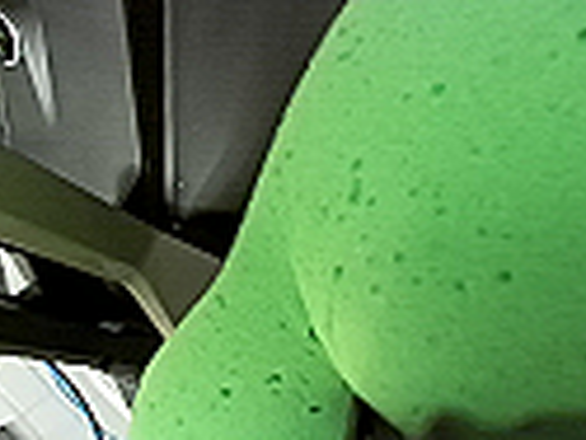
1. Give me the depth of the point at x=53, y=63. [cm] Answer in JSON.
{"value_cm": 42.8}
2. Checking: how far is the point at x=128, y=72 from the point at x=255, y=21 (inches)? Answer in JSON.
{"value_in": 4.9}
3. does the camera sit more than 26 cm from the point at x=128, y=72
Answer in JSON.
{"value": true}
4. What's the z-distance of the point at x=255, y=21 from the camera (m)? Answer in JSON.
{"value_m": 0.343}
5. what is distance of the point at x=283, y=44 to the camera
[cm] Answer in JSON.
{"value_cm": 33.1}
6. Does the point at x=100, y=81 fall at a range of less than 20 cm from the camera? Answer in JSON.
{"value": false}
